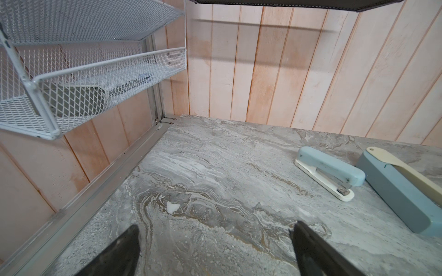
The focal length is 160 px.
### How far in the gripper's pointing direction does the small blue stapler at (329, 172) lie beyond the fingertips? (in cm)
approx. 14.7 cm

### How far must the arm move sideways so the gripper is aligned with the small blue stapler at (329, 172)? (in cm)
18.9 cm right

